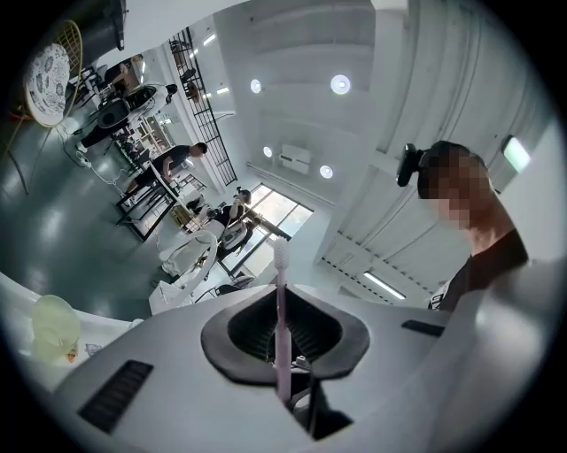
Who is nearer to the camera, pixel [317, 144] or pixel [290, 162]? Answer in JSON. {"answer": "pixel [317, 144]"}
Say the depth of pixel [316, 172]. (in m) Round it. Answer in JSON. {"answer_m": 5.6}
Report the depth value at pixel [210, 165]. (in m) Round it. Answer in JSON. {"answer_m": 5.4}
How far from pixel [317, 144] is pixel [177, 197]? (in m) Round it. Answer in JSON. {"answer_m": 5.1}
